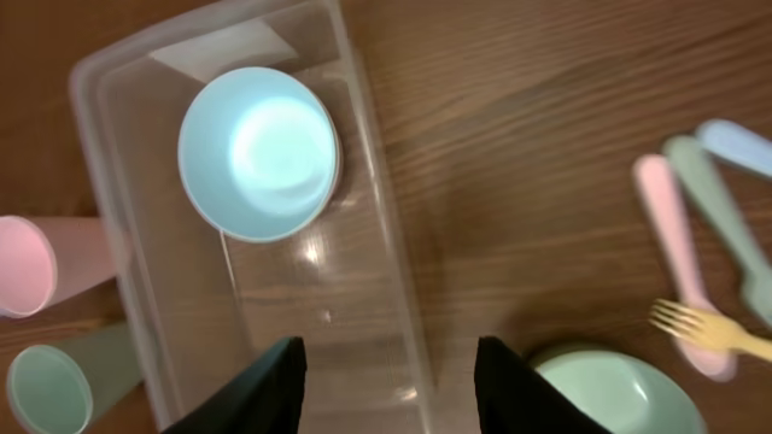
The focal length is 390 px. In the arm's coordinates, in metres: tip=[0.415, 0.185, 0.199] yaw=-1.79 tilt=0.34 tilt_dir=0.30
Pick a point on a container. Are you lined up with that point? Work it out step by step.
Container: at (223, 294)
Going straight down, the gripper lands at: (432, 224)
Offset right in the picture ≈ -0.181 m
Offset up in the picture ≈ -0.068 m
Picture right, in the arm's axes = (cos(yaw), sin(yaw)) = (cos(-1.79), sin(-1.79)) = (-0.217, -0.976)
Picture up, in the arm's axes = (-sin(yaw), cos(yaw)) = (0.976, -0.217)
Move = offset right · picture right + offset up · picture up = -0.181 · (-0.217, -0.976) + (-0.068) · (0.976, -0.217) = (-0.027, 0.191) m
Target = tip + move = (0.415, 0.185) + (-0.027, 0.191) = (0.388, 0.376) m
Distance to move = √((-0.027)² + 0.191²) = 0.193 m
Lined up (within 0.02 m)? 0.193 ≥ 0.02, so no
